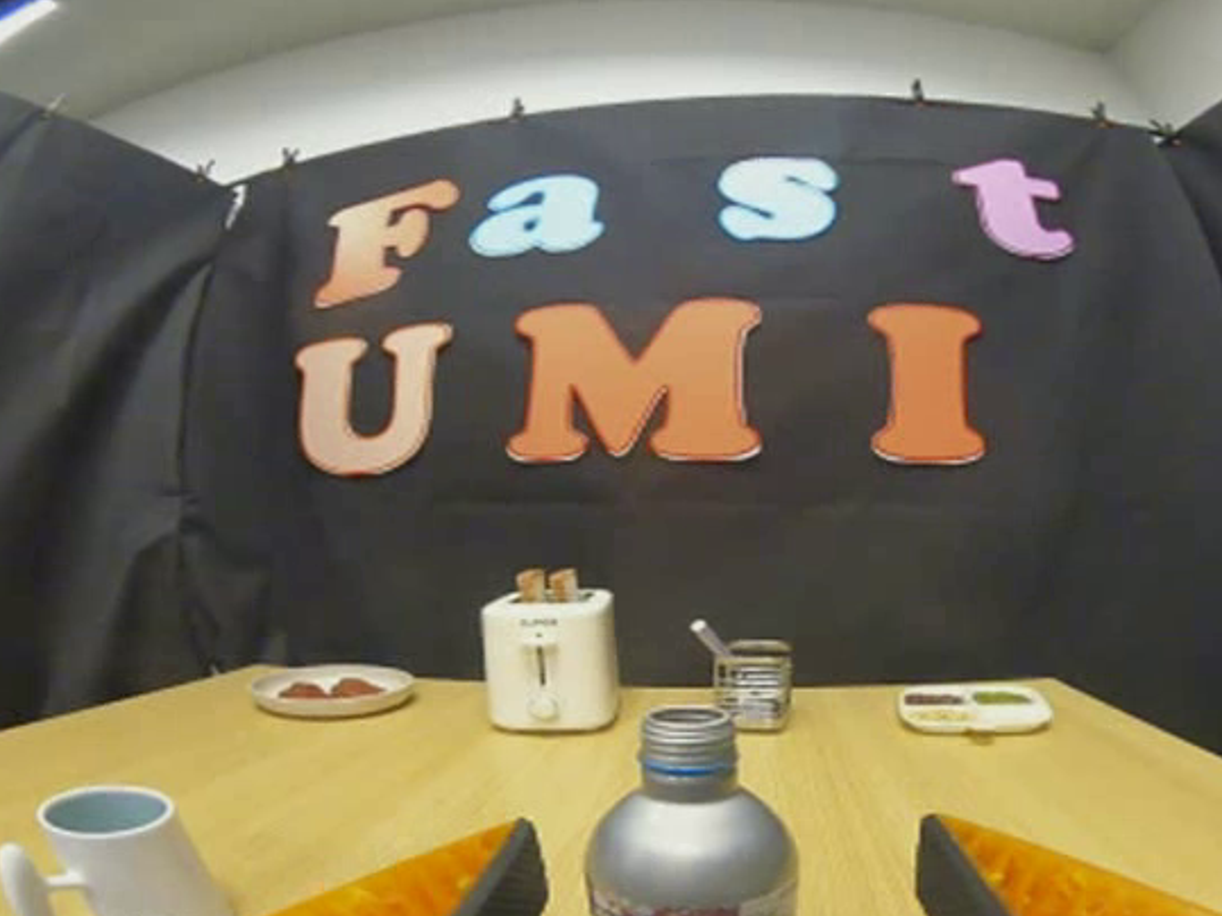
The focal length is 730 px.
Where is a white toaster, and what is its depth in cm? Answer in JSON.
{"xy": [547, 660], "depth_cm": 72.5}
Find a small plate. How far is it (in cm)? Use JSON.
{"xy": [334, 692], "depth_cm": 79.7}
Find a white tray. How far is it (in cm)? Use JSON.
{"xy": [976, 708], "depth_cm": 69.5}
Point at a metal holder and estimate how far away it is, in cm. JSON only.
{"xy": [756, 681], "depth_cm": 71.9}
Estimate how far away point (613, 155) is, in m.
1.028
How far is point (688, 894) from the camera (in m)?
0.203
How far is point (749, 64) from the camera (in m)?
1.253
